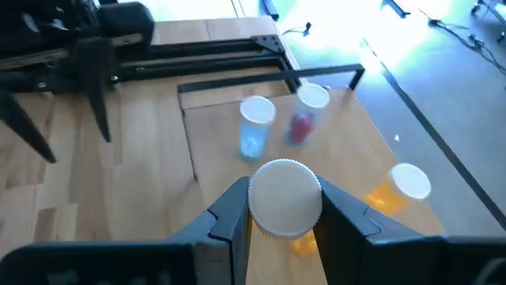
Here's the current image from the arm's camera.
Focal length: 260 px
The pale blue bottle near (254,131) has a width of 0.02 meters.
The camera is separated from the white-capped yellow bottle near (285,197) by 0.08 meters.
